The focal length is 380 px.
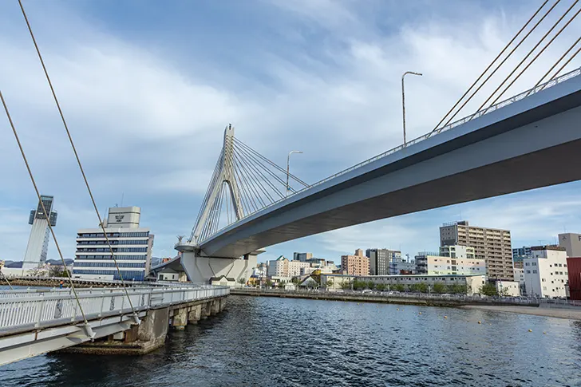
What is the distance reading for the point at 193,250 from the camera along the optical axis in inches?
2906

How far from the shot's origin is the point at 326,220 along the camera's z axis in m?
39.5

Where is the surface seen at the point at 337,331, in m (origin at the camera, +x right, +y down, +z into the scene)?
(3.95, 11.50, 31.69)

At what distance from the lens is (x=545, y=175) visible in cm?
2036

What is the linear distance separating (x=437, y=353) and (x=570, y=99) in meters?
15.8

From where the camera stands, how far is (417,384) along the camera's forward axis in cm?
1641

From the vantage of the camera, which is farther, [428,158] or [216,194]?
[216,194]

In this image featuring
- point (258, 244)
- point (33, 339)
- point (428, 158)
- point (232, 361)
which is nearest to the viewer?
point (33, 339)

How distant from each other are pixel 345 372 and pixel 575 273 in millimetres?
67887

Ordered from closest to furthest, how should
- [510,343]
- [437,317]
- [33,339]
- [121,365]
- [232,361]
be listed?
[33,339]
[121,365]
[232,361]
[510,343]
[437,317]

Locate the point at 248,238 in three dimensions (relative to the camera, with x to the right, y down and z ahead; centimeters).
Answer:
(-603, 643, 5475)

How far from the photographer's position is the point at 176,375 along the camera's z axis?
15539 millimetres

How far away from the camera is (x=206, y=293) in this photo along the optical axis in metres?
36.7

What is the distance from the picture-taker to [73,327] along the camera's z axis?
41.4 feet

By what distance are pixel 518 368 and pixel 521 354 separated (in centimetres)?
448

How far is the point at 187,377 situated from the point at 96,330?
406cm

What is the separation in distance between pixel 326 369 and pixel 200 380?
6.34 m

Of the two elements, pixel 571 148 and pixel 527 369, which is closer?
pixel 571 148

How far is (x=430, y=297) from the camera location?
7919 cm

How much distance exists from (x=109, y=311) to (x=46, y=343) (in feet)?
12.8

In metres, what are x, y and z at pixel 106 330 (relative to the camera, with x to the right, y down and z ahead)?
(-7.50, 5.60, 15.52)

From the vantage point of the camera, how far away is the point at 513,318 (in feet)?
156

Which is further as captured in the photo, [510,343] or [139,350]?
[510,343]
